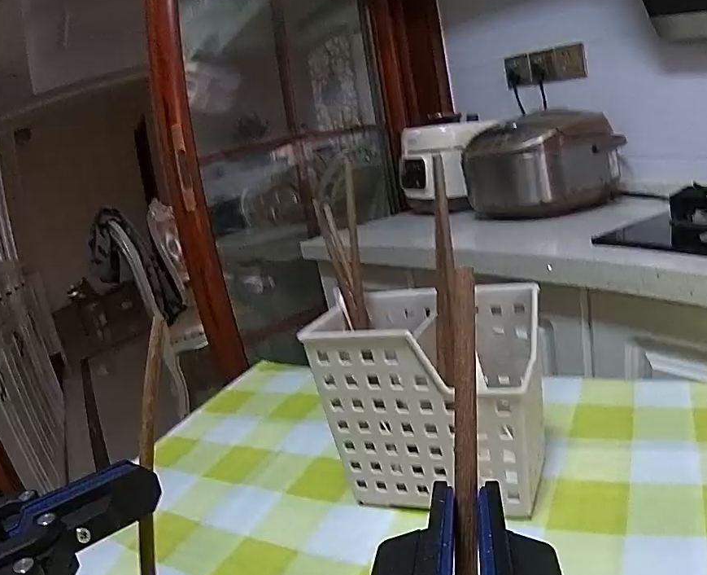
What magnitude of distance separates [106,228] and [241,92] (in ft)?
4.01

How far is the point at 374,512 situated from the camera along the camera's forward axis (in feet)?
1.18

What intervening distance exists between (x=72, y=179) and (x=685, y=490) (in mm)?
5689

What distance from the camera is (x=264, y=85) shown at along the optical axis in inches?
52.31

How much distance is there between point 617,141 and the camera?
3.067 feet

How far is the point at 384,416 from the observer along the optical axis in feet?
1.08

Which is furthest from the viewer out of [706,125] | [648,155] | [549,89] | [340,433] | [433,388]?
[549,89]

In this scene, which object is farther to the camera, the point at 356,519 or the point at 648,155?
the point at 648,155

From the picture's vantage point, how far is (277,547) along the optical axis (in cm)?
34.4

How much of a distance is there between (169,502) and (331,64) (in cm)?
133.2

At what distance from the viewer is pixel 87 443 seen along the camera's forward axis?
97.99 inches

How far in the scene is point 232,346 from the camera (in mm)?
1306

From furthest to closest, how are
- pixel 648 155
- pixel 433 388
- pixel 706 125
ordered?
pixel 648 155 → pixel 706 125 → pixel 433 388

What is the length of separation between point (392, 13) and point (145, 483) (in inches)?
63.56

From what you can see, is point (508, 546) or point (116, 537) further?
point (116, 537)

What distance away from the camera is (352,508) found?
372mm

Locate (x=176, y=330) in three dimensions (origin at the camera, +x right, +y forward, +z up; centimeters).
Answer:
(-86.0, 231.7, -17.4)

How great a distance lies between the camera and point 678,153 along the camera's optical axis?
0.94 metres

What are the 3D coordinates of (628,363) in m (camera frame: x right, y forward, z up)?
(0.363, 0.591, -0.094)

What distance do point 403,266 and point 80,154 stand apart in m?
5.09

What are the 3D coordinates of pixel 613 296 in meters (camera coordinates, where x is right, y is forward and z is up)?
(0.330, 0.584, -0.004)

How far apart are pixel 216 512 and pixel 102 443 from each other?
8.116 feet

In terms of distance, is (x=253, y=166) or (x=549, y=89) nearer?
(x=549, y=89)
